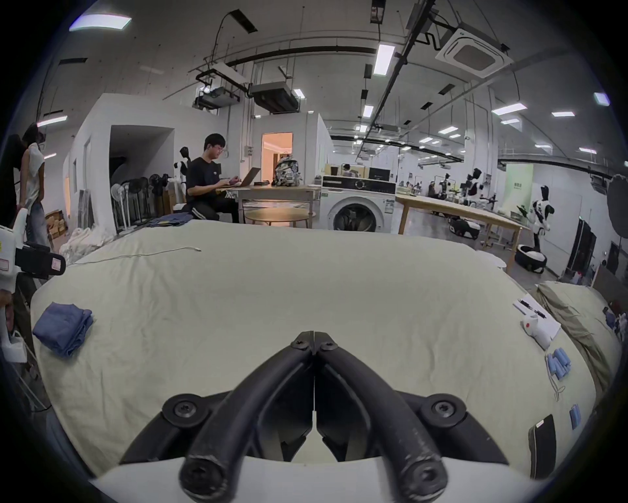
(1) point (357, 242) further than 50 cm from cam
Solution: yes
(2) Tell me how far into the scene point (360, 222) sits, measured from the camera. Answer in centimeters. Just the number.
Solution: 165.3
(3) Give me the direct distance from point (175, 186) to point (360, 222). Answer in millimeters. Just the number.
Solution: 4934
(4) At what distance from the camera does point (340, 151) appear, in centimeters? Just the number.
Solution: 762.3
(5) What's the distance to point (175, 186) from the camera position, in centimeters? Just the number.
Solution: 389.3
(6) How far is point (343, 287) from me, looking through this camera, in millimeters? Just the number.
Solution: 483
